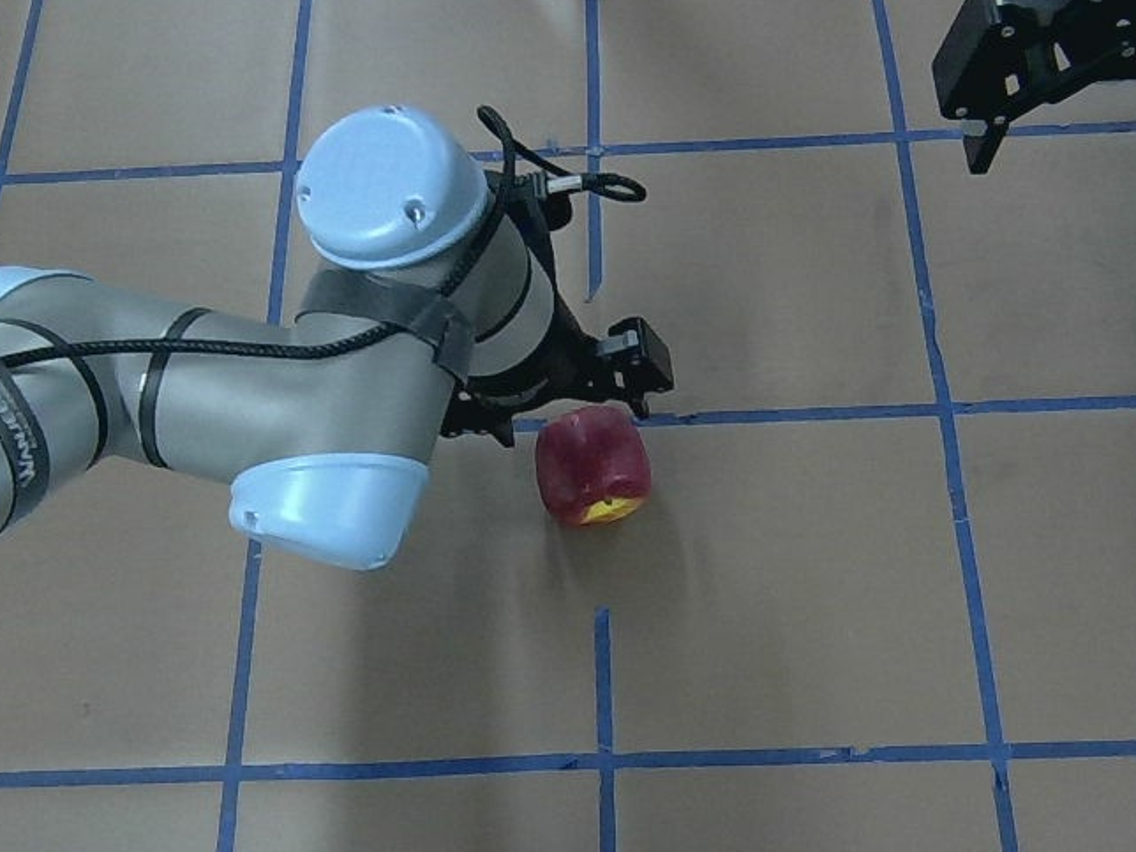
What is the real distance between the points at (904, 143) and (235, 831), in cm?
69.7
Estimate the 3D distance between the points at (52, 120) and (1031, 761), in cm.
89.8
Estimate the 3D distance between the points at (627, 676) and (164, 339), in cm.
40.0
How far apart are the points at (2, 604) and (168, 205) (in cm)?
33.6
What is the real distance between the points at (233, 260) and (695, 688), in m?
0.481
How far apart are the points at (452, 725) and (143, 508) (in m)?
0.275
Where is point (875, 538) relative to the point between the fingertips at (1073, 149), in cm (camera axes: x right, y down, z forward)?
-2.5, 20.1, 26.8
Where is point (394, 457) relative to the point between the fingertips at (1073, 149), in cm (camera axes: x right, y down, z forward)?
-30.6, 14.2, -5.3
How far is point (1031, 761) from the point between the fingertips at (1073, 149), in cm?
39.7
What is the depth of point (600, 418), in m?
0.807
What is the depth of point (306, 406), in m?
0.511
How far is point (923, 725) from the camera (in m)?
0.783
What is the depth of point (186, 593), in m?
0.847
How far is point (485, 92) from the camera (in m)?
1.012
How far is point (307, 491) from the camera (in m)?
0.502
